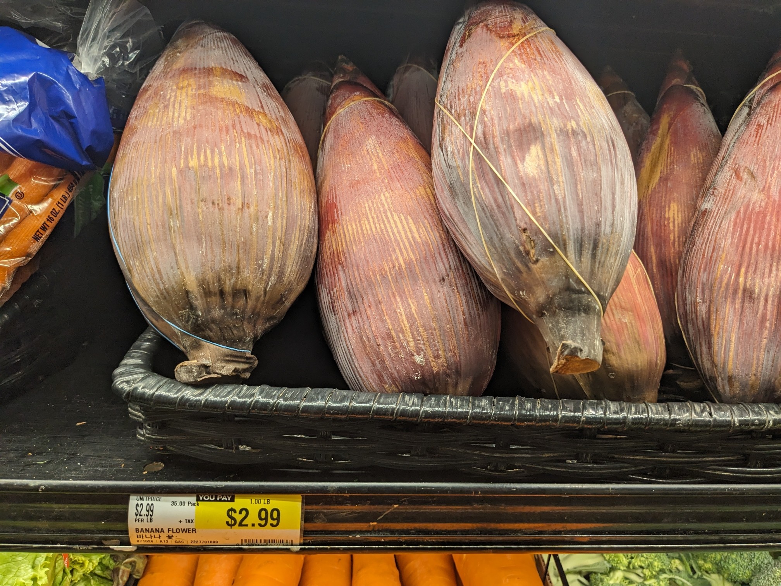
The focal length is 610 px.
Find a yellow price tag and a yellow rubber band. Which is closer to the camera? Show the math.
Yellow price tag: at (215, 519), depth ~ 31.5 cm
Yellow rubber band: at (348, 106), depth ~ 43.3 cm
Compare the depths: 31.5 < 43.3
Closer: yellow price tag
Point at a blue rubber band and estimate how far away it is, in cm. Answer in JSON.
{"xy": [129, 286], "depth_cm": 35.5}
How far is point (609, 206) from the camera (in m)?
0.323
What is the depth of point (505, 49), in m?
0.365
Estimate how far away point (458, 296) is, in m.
0.355
